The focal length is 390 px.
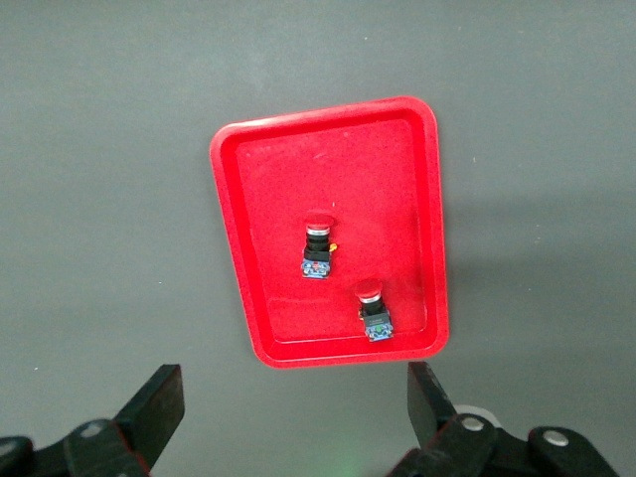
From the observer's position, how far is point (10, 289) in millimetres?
567

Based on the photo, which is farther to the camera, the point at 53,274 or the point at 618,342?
the point at 53,274

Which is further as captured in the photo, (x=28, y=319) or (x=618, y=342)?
(x=28, y=319)

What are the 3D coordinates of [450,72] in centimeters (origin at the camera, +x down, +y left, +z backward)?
(-19.3, -14.6, -43.2)

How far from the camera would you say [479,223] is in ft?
1.577

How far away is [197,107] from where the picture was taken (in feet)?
1.531

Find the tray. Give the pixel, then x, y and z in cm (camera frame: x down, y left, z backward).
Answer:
[238, 249], at (0.9, 10.5, -49.2)

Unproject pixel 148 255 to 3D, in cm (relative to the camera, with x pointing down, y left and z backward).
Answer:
(1.8, 23.9, -53.2)

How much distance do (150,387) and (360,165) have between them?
0.385 metres

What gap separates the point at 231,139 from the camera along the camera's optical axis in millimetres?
457

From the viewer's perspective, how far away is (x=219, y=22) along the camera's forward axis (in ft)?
1.431

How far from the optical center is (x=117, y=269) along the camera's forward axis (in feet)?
1.780

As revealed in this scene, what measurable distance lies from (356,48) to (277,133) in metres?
0.131

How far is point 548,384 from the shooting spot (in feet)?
1.771

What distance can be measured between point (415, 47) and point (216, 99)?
239 millimetres

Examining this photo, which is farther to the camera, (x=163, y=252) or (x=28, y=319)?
(x=28, y=319)

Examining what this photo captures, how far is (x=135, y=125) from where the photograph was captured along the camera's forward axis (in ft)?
1.572

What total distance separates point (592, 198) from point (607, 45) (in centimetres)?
16.7
